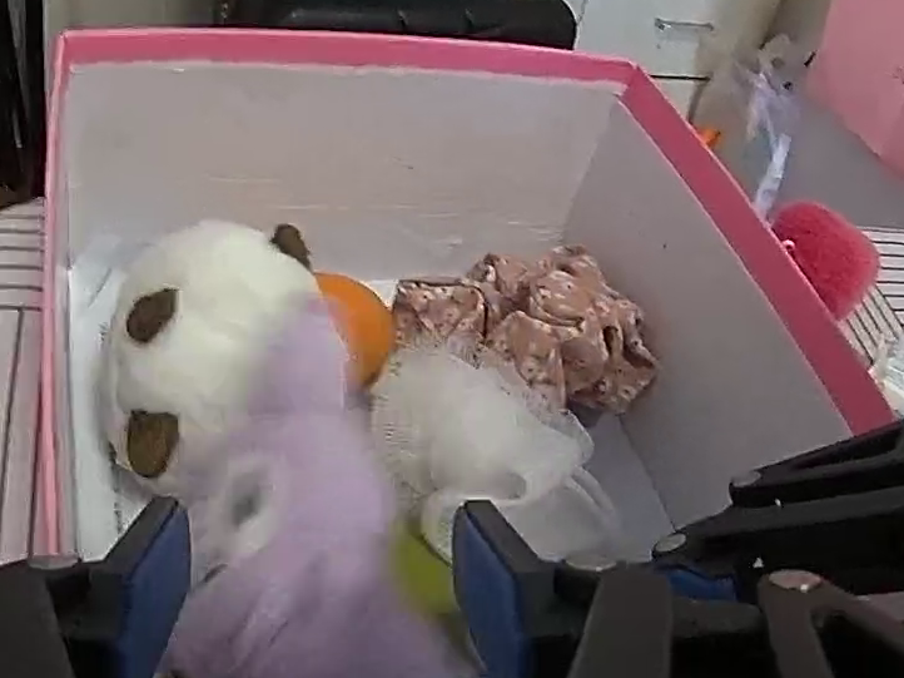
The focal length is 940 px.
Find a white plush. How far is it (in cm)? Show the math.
Location: (234, 285)
Endpoints: (113, 452), (255, 231)
Apparent size = sqrt((255 - 113)^2 + (452 - 231)^2) = 263 px
Real size ≈ 7.4 cm
Distance from the camera = focal length * real size / apparent size = 940 * 7.4 / 263 = 26.4 cm
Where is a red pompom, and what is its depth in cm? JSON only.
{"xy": [840, 262], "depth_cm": 39.5}
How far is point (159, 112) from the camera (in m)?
0.297
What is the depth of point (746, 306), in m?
0.264
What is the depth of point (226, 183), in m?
0.322
